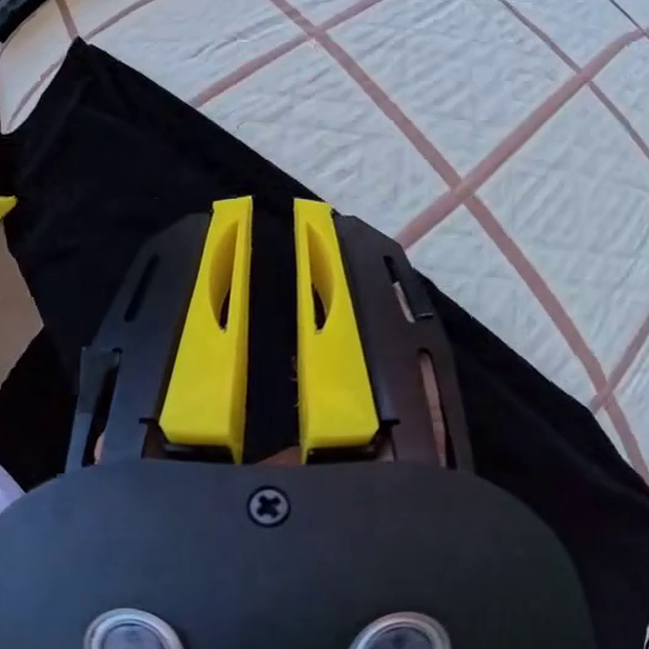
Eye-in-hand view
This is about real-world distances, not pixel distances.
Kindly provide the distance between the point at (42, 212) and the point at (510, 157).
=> approx 47.2cm
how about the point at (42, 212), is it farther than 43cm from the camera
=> no
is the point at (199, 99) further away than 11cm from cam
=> yes
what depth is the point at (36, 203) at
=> 27.2cm or so.
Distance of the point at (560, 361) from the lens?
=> 25.3cm or so.
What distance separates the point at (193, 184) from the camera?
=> It's about 25.6cm away.
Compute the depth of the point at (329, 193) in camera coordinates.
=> Estimated at 25.6cm.
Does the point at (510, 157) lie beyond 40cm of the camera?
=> no
